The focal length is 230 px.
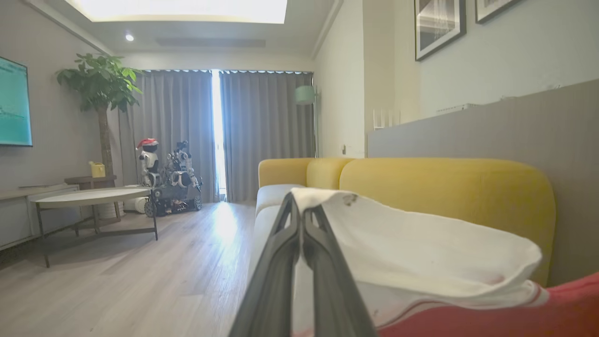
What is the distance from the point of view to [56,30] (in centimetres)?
226.6

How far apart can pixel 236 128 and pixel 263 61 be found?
3.765 ft

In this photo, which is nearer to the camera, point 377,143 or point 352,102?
point 377,143

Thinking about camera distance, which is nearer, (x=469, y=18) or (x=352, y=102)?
(x=469, y=18)

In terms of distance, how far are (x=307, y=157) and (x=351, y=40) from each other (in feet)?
6.449

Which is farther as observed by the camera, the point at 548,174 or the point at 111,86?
the point at 111,86

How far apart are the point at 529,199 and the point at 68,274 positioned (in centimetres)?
230.9

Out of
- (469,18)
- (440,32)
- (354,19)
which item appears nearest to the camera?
(469,18)

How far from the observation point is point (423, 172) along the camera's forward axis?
82.4 centimetres

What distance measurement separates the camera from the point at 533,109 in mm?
703

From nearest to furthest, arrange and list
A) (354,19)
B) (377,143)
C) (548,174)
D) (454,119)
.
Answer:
(548,174) → (454,119) → (377,143) → (354,19)

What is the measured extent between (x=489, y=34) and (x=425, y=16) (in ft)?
1.797

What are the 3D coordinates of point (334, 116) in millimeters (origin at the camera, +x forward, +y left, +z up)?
(2695, -414, 734)

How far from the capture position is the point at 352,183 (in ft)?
4.768

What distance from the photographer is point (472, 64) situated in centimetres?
119.8

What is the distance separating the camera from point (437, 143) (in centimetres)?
114.2

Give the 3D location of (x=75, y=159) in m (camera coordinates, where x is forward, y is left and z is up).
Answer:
(2.501, 2.563, 0.219)

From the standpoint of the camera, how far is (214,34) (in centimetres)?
306.7

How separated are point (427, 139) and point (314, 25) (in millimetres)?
2503

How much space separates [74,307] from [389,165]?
5.519ft

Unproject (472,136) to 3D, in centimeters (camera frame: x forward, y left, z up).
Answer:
(94.1, -72.7, 17.7)

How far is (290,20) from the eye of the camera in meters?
2.802

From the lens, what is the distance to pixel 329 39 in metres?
2.775
